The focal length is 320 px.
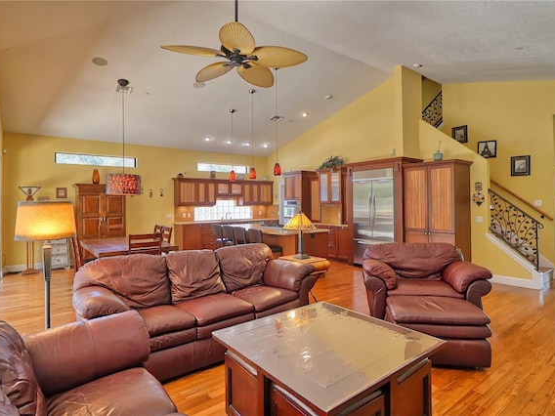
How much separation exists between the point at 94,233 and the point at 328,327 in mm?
6560

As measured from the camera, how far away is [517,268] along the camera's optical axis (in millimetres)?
5228

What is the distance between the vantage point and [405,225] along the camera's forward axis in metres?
6.15

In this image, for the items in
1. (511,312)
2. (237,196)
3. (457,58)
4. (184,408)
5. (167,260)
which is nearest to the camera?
(184,408)

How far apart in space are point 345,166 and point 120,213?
17.2ft

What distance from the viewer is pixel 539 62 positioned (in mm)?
4610

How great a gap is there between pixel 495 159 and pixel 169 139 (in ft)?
24.0

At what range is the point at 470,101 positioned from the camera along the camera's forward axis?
6475 millimetres

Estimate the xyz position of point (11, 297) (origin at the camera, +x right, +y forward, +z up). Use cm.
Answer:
(-399, 498, -134)

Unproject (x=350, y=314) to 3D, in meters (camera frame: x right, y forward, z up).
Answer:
(0.59, 2.59, -0.86)

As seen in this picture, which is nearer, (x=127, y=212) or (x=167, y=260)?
(x=167, y=260)

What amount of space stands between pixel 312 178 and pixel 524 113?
4.69 m

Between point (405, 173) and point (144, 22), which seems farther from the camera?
point (405, 173)

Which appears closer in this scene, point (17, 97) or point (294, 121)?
point (17, 97)

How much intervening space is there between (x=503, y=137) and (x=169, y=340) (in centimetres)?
677

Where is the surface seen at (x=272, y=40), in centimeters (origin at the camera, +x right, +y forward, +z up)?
(-8, 516, 267)

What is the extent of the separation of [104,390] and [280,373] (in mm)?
893

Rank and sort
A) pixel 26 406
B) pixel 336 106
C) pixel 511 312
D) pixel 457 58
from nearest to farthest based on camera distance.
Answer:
pixel 26 406
pixel 511 312
pixel 457 58
pixel 336 106

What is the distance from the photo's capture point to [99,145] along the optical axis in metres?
7.79

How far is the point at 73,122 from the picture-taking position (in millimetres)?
6713

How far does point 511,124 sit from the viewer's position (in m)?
6.03

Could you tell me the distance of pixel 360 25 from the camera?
4.42 meters

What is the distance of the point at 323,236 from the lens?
7.51 m
